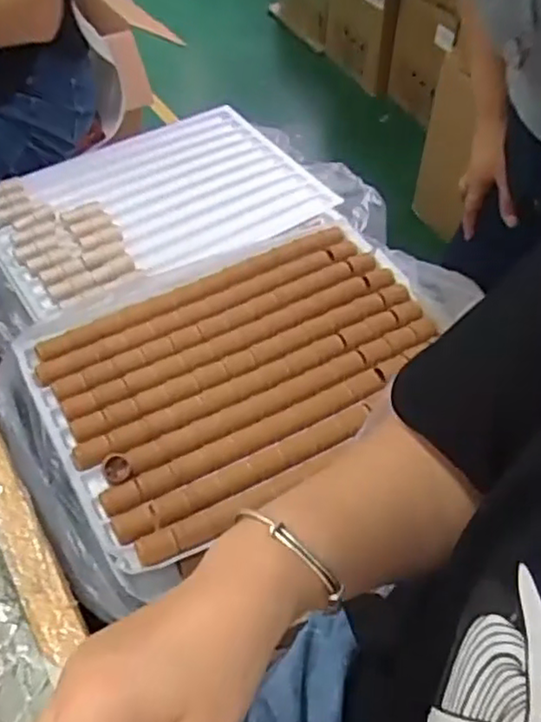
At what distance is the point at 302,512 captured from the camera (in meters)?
0.308

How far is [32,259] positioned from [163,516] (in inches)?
16.83

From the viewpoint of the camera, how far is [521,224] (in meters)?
0.718

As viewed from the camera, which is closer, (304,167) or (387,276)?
(387,276)

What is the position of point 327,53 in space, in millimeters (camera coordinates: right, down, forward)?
(195, -1068, 2335)

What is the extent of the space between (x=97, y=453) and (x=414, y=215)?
148.9 centimetres

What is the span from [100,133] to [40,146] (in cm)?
18.6

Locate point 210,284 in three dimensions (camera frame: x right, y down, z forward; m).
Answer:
(-0.072, -0.091, 0.790)

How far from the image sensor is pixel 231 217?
0.937 metres

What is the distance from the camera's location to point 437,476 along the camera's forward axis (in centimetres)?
34.4

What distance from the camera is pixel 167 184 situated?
0.998 meters

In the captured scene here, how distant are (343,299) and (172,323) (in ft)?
0.668

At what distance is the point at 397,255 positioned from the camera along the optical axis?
0.829m

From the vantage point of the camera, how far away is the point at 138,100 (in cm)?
173.2

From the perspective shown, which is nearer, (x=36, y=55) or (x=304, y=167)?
(x=36, y=55)

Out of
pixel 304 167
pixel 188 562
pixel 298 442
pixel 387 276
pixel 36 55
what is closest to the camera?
pixel 188 562

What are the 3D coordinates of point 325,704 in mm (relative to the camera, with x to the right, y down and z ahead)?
(37, 230, 442)

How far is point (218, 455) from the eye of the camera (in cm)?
64.4

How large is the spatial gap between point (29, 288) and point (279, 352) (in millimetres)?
352

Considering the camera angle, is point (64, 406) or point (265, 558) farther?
point (64, 406)

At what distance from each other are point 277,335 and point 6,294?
0.402 meters

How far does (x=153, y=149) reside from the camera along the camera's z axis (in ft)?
3.458

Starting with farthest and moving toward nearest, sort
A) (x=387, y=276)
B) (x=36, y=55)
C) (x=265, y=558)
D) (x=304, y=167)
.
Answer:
(x=304, y=167), (x=36, y=55), (x=387, y=276), (x=265, y=558)
